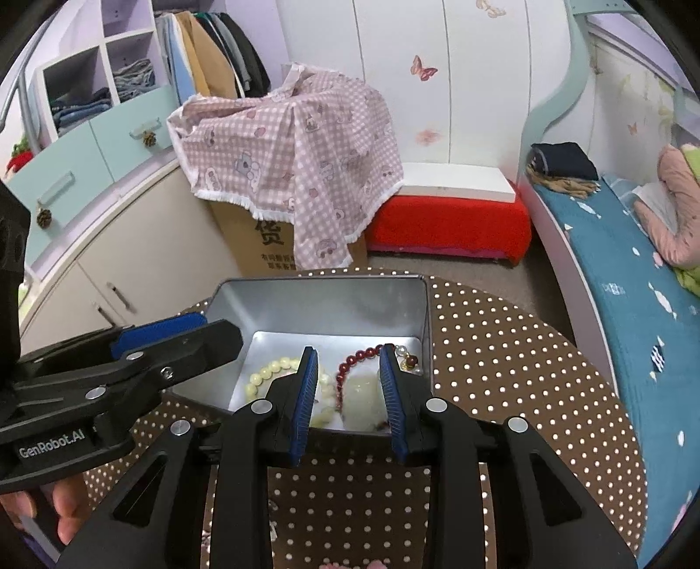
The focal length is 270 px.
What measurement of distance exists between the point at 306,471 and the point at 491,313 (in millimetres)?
189

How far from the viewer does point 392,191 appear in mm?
1059

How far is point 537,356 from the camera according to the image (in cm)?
17.0

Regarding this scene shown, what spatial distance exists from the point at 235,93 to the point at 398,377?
1.187 m

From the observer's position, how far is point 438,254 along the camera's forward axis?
1296 millimetres

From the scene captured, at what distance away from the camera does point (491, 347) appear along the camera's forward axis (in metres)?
0.187

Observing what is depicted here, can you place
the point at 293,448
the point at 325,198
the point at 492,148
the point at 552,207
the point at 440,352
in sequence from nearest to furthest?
the point at 293,448, the point at 440,352, the point at 325,198, the point at 552,207, the point at 492,148

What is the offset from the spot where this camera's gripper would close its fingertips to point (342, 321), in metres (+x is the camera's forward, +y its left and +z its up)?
(0.070, 0.003, 0.015)

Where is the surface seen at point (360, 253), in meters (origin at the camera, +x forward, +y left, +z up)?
(1.125, -0.066, 0.161)

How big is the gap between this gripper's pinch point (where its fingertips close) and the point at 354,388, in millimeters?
57

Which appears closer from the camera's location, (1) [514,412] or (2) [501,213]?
(1) [514,412]

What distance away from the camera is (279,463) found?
0.210ft

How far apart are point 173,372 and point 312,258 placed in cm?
62.6

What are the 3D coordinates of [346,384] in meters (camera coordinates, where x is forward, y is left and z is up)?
(0.182, -0.001, -0.064)

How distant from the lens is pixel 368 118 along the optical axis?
2.839ft

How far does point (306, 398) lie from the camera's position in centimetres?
8.9

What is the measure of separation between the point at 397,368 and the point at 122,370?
97 millimetres

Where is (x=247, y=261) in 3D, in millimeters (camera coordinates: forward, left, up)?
(1023, 385, 120)

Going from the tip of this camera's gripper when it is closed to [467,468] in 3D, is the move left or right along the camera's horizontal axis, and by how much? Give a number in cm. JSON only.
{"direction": "right", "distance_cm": 2.8}

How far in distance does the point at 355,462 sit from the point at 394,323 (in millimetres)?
101

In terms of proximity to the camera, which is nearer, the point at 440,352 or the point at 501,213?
the point at 440,352

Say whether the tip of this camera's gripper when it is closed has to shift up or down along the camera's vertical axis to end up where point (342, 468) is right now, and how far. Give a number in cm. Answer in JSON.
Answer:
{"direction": "down", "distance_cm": 7.5}

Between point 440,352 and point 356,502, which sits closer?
point 356,502

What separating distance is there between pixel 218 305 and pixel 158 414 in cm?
12.9

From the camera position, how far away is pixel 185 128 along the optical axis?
65.1 centimetres

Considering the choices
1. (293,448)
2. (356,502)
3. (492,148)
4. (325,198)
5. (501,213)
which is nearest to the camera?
(293,448)

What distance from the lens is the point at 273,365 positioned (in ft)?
0.650
